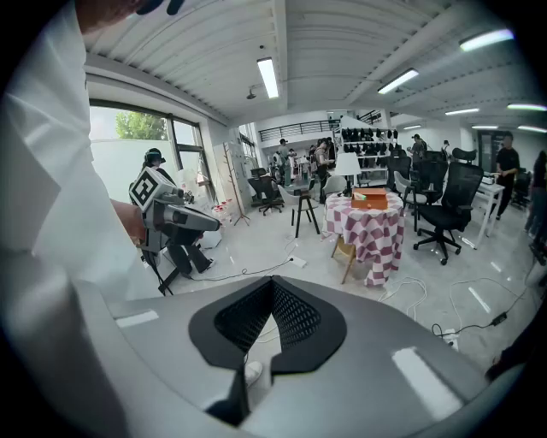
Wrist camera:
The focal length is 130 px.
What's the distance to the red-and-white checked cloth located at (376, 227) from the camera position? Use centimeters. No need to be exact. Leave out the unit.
68

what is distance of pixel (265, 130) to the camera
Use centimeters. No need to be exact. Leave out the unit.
525

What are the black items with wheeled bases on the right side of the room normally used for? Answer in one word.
Sitting

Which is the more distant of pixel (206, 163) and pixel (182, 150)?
pixel (206, 163)

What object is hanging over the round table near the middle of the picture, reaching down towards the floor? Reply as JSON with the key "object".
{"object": "checked tablecloth"}

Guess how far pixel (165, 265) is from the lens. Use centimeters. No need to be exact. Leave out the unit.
135

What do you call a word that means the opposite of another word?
A word that means the opposite of another is called an antonym.

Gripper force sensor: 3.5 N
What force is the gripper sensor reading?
It reads 3.5 N.

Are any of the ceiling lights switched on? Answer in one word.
Yes

